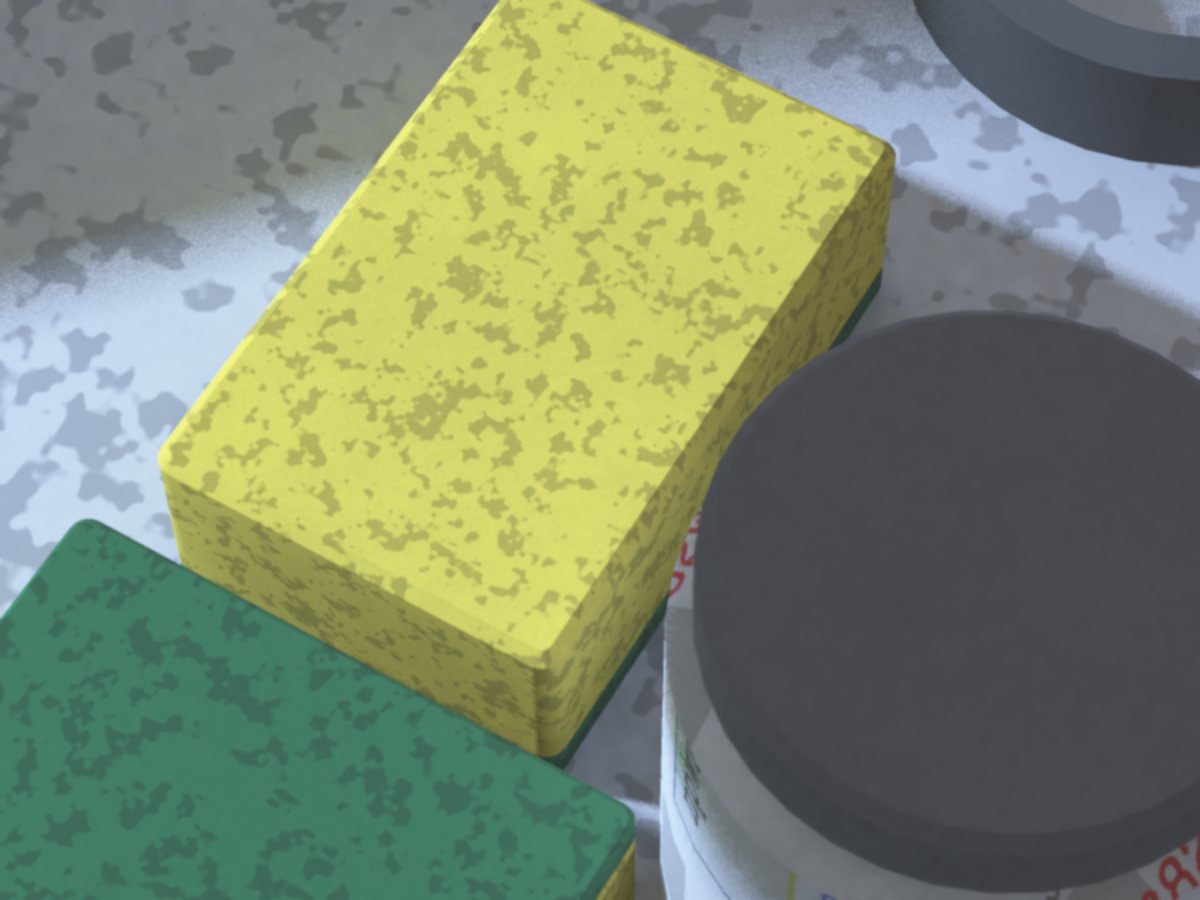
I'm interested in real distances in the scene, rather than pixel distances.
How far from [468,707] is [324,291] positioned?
0.219 ft

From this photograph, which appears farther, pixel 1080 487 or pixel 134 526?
pixel 134 526

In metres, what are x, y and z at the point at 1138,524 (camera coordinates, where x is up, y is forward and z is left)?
(-0.009, 0.434, -0.066)

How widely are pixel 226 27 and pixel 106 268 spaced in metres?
0.053

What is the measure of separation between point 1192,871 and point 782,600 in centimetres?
6.0

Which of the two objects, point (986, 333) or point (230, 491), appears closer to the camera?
point (986, 333)

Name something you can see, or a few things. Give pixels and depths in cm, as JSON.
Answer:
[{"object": "sponge", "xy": [528, 363], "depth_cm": 53.3}]

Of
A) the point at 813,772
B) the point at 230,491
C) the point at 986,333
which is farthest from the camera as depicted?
the point at 230,491

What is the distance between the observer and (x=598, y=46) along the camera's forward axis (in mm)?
563

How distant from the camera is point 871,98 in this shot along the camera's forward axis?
606mm

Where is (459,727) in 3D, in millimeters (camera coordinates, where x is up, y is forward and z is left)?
(-39, 505, 20)

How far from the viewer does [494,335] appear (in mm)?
535

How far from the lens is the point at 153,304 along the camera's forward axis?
58.5 cm

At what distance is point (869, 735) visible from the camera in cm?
42.0

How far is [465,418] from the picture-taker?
0.528m

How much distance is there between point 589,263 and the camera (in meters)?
0.542

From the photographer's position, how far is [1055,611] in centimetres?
42.8

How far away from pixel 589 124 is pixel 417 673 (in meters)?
0.091
